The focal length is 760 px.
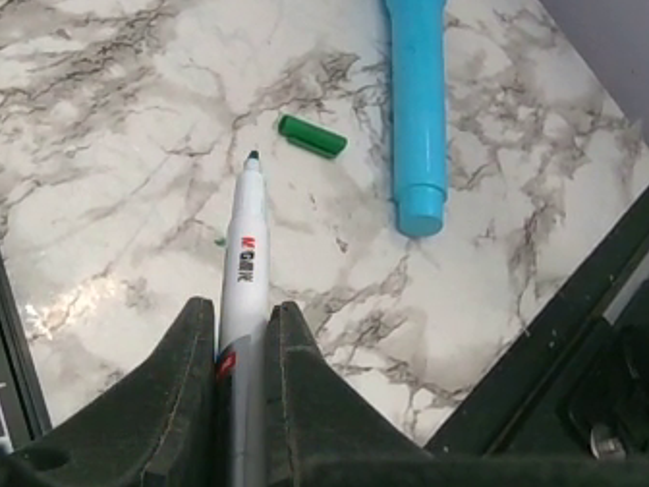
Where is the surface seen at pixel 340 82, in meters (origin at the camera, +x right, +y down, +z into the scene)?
(0.010, -0.104, 0.485)

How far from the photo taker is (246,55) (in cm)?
44.2

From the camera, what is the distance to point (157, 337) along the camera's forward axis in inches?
12.94

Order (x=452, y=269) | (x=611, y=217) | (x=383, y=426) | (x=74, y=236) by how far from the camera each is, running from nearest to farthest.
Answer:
1. (x=383, y=426)
2. (x=74, y=236)
3. (x=452, y=269)
4. (x=611, y=217)

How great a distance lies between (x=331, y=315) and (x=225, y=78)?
0.480 feet

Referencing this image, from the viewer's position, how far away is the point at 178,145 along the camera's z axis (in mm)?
382

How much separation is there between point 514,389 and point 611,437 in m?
0.072

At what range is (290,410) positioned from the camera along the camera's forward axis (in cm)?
9.2

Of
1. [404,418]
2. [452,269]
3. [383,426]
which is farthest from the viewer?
[452,269]

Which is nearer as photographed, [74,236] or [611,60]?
[74,236]

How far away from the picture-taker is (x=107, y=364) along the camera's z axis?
0.310 m

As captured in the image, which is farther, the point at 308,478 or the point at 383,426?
the point at 383,426

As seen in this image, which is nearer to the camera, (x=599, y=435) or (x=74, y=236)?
(x=74, y=236)

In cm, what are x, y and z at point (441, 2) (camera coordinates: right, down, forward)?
(8.1, -16.7, 52.7)

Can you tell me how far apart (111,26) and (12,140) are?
97mm

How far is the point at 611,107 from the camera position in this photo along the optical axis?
707 millimetres

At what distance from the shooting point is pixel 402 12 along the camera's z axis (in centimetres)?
51.7

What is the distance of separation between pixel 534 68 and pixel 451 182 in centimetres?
20.2

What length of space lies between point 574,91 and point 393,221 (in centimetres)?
30.8

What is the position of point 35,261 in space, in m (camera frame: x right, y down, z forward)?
(-0.121, 0.008, 0.310)

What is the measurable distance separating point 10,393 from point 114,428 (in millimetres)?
199

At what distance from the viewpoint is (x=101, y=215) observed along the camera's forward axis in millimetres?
337

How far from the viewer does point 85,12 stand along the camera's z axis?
1.256ft
